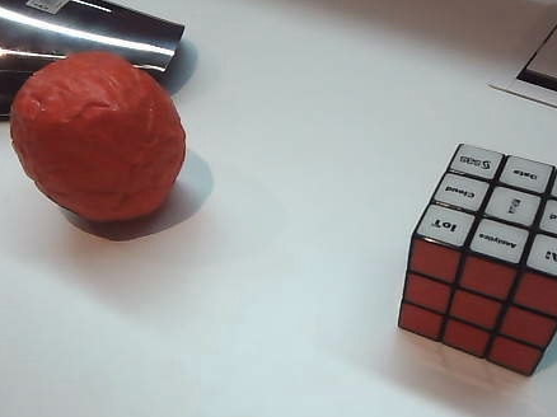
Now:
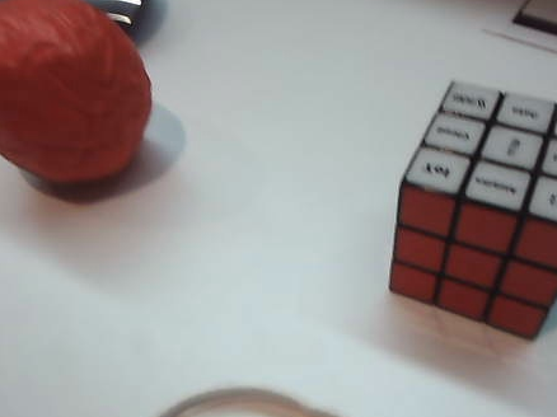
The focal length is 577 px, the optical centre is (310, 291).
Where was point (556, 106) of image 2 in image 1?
[553, 168]
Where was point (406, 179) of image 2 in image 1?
[416, 232]
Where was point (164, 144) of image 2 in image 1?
[194, 185]
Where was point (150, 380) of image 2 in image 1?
[180, 407]
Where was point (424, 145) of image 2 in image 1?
[433, 202]
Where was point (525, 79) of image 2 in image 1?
[528, 132]
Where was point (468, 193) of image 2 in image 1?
[472, 247]
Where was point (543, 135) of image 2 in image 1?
[541, 195]
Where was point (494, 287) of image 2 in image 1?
[494, 329]
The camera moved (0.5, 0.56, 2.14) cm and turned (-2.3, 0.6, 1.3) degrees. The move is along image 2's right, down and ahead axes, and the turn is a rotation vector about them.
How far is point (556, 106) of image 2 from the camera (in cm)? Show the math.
Same point in image 1: (553, 168)
Lens distortion: small
With the camera's turn undone = (553, 168) rotated by (2.3, -0.6, -1.3) degrees = (545, 139)
Disparity in y = 139 − 106 = 33 px
Pixels from centre = 139 − 291 = -152 px
Depth = (focal length × move down − pixels from centre × move ahead) ÷ disparity = (577 × 0.56 − (-152) × 2.14) ÷ 33 = (323.12 − (-325.28)) ÷ 33 = 648.4 ÷ 33 = 19.6 cm
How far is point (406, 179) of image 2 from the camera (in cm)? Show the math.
Same point in image 1: (416, 232)
Lens distortion: small
With the camera's turn undone = (416, 232) rotated by (2.3, -0.6, -1.3) degrees = (409, 206)
Disparity in y = 206 − 179 = 27 px
Pixels from centre = 206 − 291 = -85 px
Depth = (focal length × move down − pixels from centre × move ahead) ÷ disparity = (577 × 0.56 − (-85) × 2.14) ÷ 27 = (323.12 − (-181.9)) ÷ 27 = 505.02 ÷ 27 = 18.7 cm
